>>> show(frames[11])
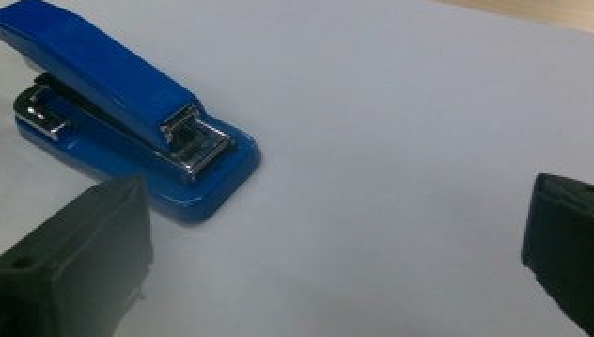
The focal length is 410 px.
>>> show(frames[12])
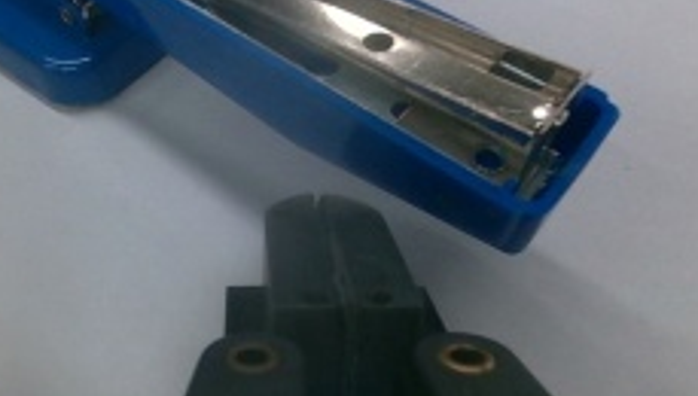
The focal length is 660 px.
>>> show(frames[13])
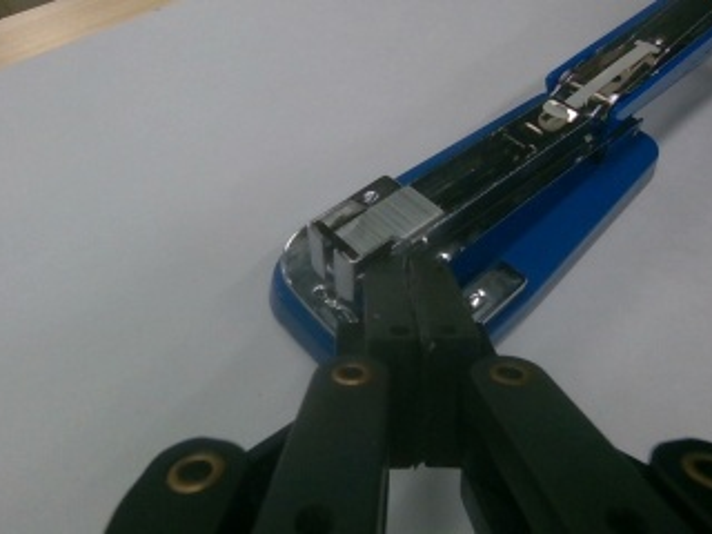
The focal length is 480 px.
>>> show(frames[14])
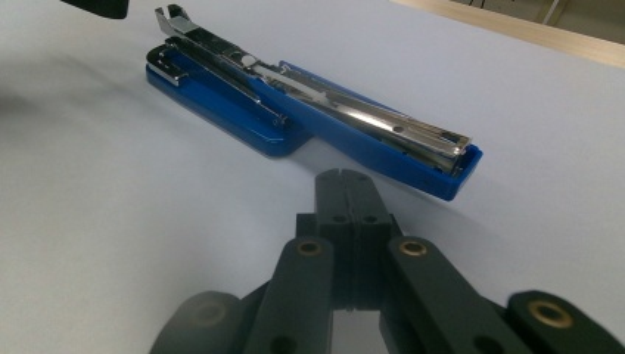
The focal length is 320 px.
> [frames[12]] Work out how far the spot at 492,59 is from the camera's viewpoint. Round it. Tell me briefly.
Roughly 9 centimetres.
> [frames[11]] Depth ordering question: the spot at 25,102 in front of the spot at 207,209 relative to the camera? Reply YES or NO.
NO
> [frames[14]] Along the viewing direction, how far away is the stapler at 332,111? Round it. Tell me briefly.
15 centimetres, roughly.
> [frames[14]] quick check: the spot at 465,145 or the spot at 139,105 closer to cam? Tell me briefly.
The spot at 465,145 is closest.
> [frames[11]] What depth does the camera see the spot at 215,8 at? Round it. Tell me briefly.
It's about 30 centimetres away.
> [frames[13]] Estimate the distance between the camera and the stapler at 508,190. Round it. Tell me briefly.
It's about 13 centimetres away.
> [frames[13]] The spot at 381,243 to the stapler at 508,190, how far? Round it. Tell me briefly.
Roughly 5 centimetres.
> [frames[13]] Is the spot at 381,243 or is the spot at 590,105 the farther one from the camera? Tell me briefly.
My answer is the spot at 590,105.
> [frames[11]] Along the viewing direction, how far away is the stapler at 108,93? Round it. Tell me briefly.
The stapler at 108,93 sits about 16 centimetres away.
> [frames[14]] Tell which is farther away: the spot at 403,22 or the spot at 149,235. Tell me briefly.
The spot at 403,22 lies farther out.
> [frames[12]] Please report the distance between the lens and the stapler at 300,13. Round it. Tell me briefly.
The depth is 10 centimetres.
